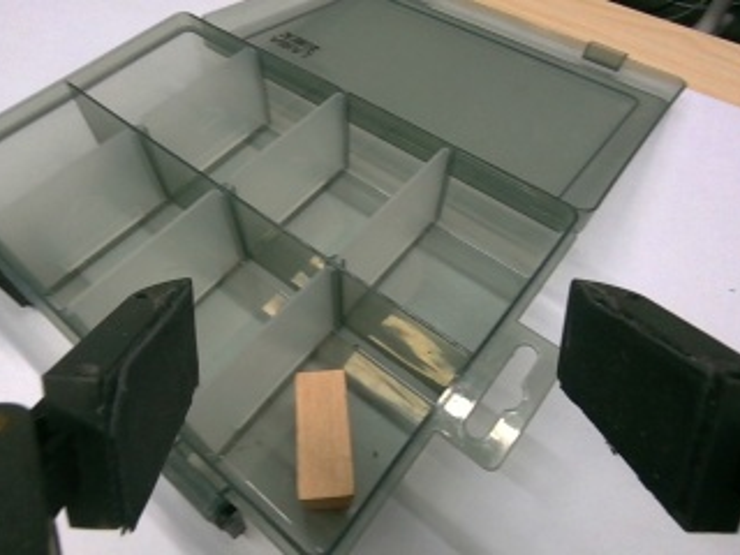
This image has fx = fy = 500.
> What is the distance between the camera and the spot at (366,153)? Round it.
23 cm
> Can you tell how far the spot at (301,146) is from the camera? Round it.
19 cm
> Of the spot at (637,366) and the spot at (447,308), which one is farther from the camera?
the spot at (447,308)
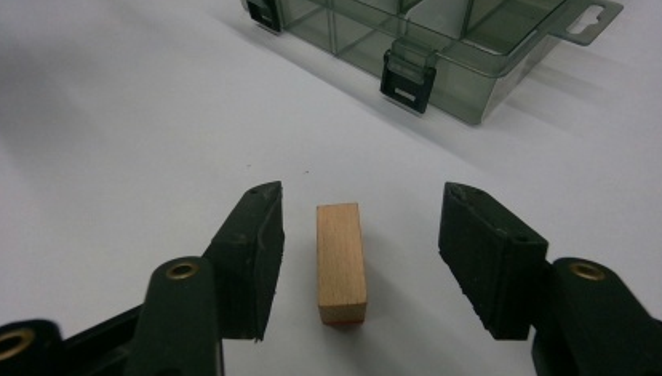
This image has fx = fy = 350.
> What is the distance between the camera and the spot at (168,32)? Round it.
24 cm
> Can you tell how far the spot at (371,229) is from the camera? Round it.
14 cm
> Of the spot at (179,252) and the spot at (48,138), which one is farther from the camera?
the spot at (48,138)
